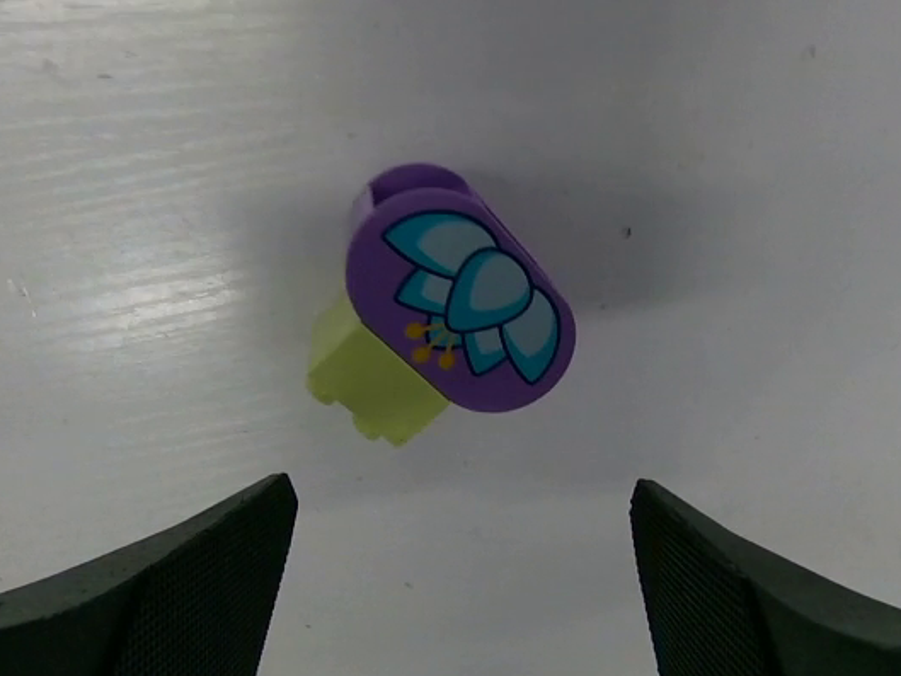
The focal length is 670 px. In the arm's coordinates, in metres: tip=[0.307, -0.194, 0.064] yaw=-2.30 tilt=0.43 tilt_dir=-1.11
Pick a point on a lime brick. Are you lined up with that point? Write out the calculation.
Lime brick: at (370, 380)
Going straight down, the gripper lands at: (436, 378)
Offset right in the image ≈ -0.018 m
Offset up in the image ≈ 0.014 m
Image right, in the arm's axes = (cos(yaw), sin(yaw)) = (cos(-2.30), sin(-2.30)) = (-0.666, -0.746)
Image up, in the arm's axes = (-sin(yaw), cos(yaw)) = (0.746, -0.666)
Move = offset right × image right + offset up × image up = -0.018 × (-0.666, -0.746) + 0.014 × (0.746, -0.666) = (0.022, 0.004) m
Target = tip + move = (0.307, -0.194) + (0.022, 0.004) = (0.329, -0.190) m
Distance to move = √(0.022² + 0.004²) = 0.022 m
Lined up (within 0.02 m)? 0.022 ≥ 0.02, so no
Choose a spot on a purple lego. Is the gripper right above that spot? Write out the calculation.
Purple lego: at (460, 317)
Going straight down, the gripper lands at: (436, 378)
Offset right in the image ≈ 0.004 m
Offset up in the image ≈ 0.030 m
Image right, in the arm's axes = (cos(yaw), sin(yaw)) = (cos(-2.30), sin(-2.30)) = (-0.666, -0.746)
Image up, in the arm's axes = (-sin(yaw), cos(yaw)) = (0.746, -0.666)
Move = offset right × image right + offset up × image up = 0.004 × (-0.666, -0.746) + 0.030 × (0.746, -0.666) = (0.020, -0.023) m
Target = tip + move = (0.307, -0.194) + (0.020, -0.023) = (0.327, -0.217) m
Distance to move = √(0.020² + (-0.023)²) = 0.030 m
Lined up (within 0.02 m)? 0.030 ≥ 0.02, so no
